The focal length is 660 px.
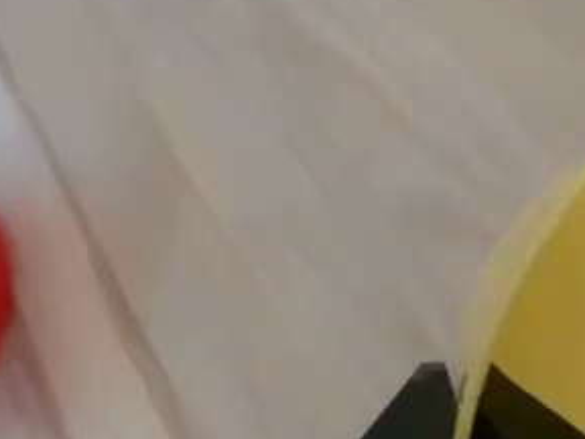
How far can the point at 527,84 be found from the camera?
0.177 meters

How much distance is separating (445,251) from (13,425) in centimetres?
18.5

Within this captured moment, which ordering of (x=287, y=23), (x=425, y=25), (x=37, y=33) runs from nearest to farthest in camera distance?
(x=425, y=25), (x=287, y=23), (x=37, y=33)

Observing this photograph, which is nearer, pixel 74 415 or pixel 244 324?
pixel 244 324

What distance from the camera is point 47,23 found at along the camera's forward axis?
0.315 metres

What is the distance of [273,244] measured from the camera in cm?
21.3

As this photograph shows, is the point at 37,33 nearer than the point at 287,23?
No

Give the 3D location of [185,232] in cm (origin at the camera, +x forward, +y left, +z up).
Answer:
(23.6, 3.6, -0.5)

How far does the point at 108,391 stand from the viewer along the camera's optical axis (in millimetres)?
238

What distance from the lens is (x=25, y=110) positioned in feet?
1.012

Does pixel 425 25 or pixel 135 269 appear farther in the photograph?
pixel 135 269

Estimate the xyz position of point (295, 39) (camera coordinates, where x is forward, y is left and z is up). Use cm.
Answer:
(23.0, -0.2, 6.0)

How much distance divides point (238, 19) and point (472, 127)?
0.344ft

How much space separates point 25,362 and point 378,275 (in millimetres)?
155

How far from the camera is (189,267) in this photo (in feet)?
0.757

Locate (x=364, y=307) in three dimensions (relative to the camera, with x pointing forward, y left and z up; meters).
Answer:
(0.188, -0.021, -0.026)

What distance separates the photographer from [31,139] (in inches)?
11.84

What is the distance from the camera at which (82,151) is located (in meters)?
0.280

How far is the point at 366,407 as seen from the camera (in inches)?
7.07

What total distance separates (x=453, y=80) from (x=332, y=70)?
0.044 metres

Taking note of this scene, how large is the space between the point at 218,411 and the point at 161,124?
110 mm

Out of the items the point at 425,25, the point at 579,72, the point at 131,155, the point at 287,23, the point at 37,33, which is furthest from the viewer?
the point at 37,33
